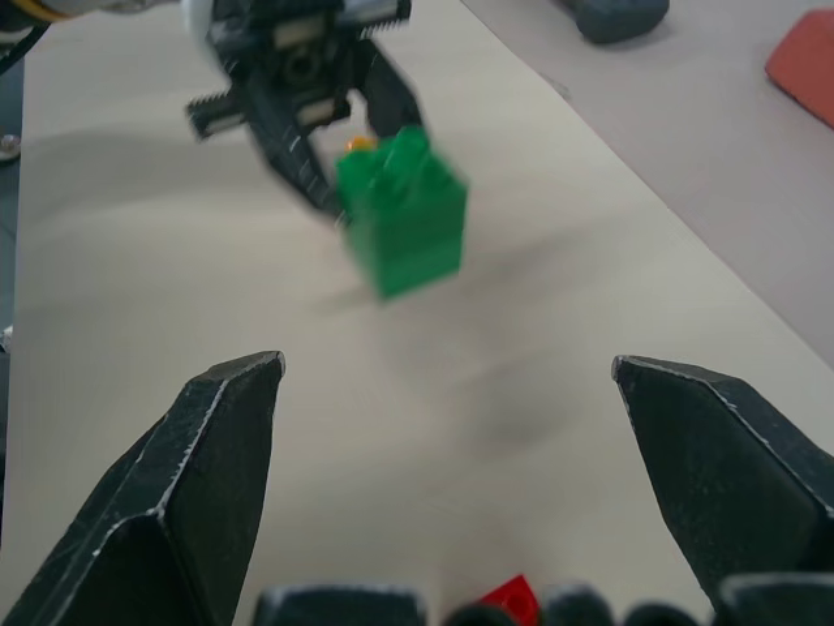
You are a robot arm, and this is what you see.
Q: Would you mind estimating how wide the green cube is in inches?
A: I'd say 1.9in.
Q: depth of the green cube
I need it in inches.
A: About 7.0in.
